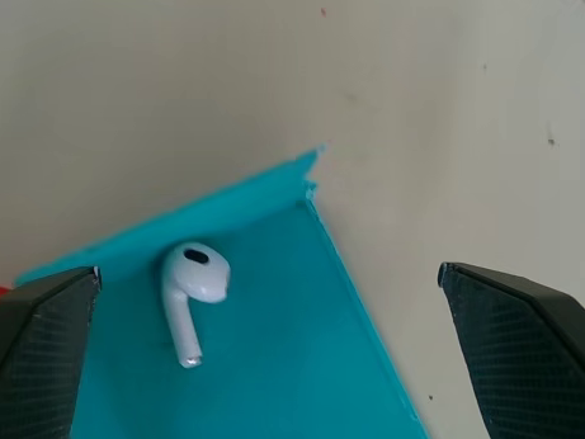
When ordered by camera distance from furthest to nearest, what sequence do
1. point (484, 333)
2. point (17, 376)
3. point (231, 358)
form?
point (231, 358), point (484, 333), point (17, 376)

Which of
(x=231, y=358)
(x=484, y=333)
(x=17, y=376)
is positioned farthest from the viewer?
(x=231, y=358)

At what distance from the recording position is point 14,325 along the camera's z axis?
66mm

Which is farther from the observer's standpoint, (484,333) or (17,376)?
(484,333)

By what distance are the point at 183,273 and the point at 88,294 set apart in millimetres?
94

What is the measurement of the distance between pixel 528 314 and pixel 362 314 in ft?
0.42

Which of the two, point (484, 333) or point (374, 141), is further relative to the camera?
point (374, 141)

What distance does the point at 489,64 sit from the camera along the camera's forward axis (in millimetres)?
259

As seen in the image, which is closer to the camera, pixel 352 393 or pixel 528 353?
pixel 528 353

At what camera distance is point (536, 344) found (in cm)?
7.5

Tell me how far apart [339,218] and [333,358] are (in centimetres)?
6.1

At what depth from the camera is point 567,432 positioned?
68mm

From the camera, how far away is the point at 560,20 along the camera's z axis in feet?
0.89

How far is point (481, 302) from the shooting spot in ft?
0.30

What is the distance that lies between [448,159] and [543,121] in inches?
2.15

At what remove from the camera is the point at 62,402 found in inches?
3.01

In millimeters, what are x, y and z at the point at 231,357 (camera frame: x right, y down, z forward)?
(-24, 55, 196)

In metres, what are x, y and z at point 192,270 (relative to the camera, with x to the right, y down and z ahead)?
(-0.038, 0.020, 0.188)

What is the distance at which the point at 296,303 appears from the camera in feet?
0.67

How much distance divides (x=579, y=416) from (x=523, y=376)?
0.036 ft

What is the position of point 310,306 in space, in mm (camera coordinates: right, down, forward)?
(7, 35, 204)

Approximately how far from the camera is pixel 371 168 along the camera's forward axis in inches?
9.19

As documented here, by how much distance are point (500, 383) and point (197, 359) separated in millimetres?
130
